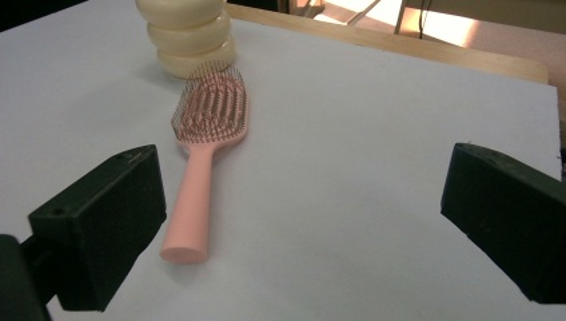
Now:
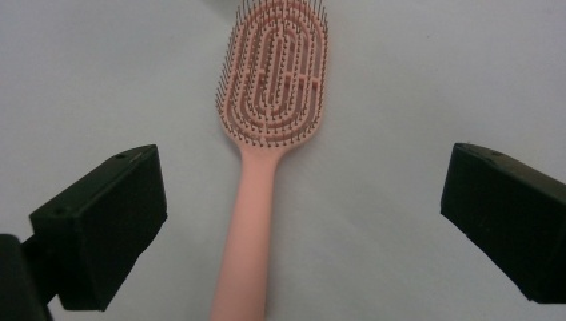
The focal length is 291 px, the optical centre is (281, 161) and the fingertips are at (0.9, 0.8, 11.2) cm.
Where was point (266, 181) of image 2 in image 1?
[206, 159]
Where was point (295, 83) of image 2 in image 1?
[226, 113]
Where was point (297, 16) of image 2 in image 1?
[224, 83]
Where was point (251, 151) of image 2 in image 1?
[195, 146]
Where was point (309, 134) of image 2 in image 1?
[236, 135]
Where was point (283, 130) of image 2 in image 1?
[218, 134]
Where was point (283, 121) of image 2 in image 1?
[218, 131]
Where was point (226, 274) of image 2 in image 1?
[177, 217]
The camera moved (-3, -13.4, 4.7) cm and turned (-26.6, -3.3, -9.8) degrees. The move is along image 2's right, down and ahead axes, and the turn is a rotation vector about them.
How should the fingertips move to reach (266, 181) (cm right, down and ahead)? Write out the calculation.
Match in image 1: (206, 159)
Lens distortion: small
Without the rotation = (206, 159) rotated by (26.6, 3.3, 9.8) degrees = (229, 1)
Disparity in y = 1 - 181 = -180 px
Pixels from centre = 1 - 161 = -160 px
Depth = (focal length * move down - pixels from centre * move ahead) / disparity = (291 * (-13.4) - (-160) * 4.7) / (-180) = (-3899.4 - (-752)) / (-180) = -3147.4 / (-180) = 17.5 cm
Right of the camera = (x - centre x) * depth / focal length = (266 - 281) * 17.5 / 291 = -0.9 cm
Down from the camera = (y - centre y) * depth / focal length = (181 - 161) * 17.5 / 291 = 1.2 cm
Offset = (right, down, depth) - fingertips = (-0.9, 1.2, 17.5) - (0.9, 0.8, 11.2) = (-1.8, 0.4, 6.3) cm
Between the fingers? no
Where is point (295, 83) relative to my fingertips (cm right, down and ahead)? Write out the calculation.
Match in image 1: (226, 113)
Lens distortion: small
Without the rotation = (226, 113) rotated by (26.6, 3.3, 9.8) degrees = (257, -58)
Disparity in y = -58 - 83 = -141 px
Pixels from centre = -58 - 161 = -219 px
Depth = (focal length * move down - pixels from centre * move ahead) / disparity = (291 * (-13.4) - (-219) * 4.7) / (-141) = (-3899.4 - (-1029.3)) / (-141) = -2870.1 / (-141) = 20.4 cm
Right of the camera = (x - centre x) * depth / focal length = (295 - 281) * 20.4 / 291 = 1.0 cm
Down from the camera = (y - centre y) * depth / focal length = (83 - 161) * 20.4 / 291 = -5.5 cm
Offset = (right, down, depth) - fingertips = (1.0, -5.5, 20.4) - (0.9, 0.8, 11.2) = (0.1, -6.3, 9.2) cm
Between the fingers? no
